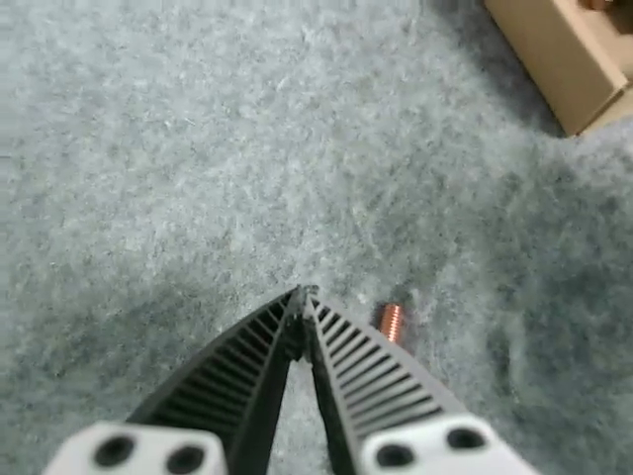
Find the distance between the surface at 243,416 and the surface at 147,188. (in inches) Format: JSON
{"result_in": 6}
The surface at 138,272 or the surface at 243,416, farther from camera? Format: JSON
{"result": "surface at 138,272"}
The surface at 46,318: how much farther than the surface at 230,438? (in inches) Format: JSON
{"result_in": 5}
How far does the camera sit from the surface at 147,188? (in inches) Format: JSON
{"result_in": 9}
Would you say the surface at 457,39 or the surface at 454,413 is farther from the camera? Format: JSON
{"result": "surface at 457,39"}
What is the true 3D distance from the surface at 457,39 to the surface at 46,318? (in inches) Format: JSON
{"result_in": 9}
